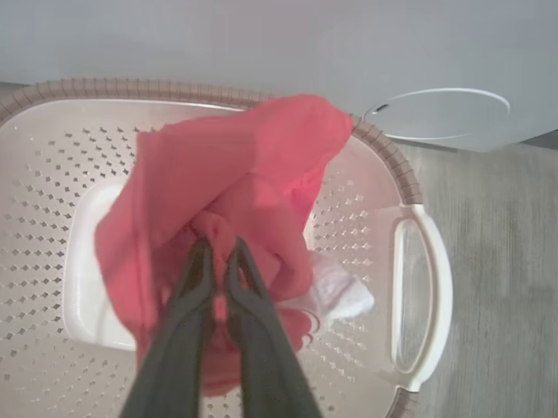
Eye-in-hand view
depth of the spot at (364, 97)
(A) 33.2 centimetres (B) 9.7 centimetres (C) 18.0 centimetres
(A) 33.2 centimetres
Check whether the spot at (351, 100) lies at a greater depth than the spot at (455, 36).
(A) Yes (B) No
(A) Yes
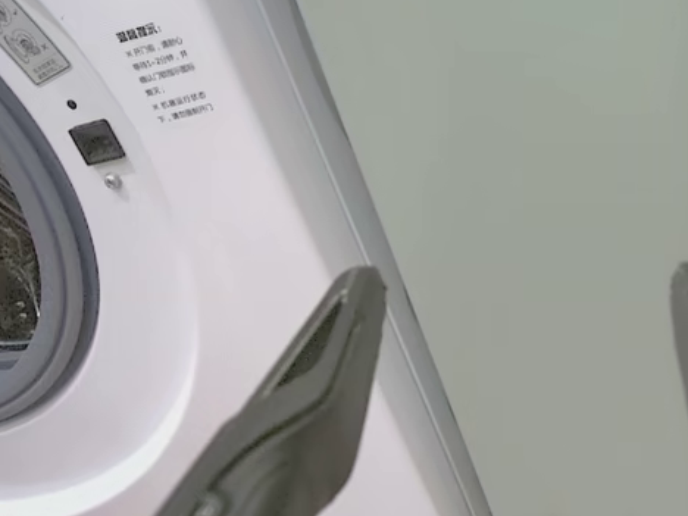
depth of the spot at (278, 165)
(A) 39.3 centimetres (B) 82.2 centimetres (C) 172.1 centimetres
(A) 39.3 centimetres
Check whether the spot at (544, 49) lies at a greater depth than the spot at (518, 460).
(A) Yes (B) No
(B) No
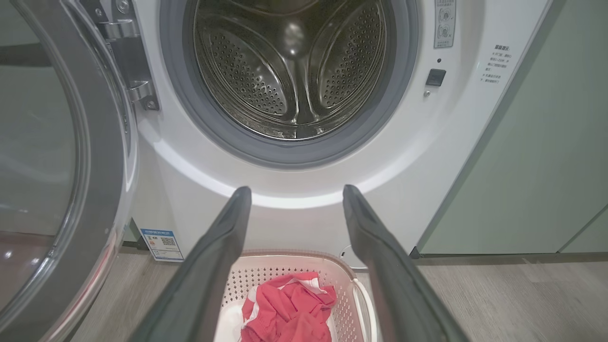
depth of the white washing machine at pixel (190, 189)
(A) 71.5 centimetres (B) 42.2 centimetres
(B) 42.2 centimetres
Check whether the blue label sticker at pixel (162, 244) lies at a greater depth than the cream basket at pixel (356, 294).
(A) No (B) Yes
(B) Yes
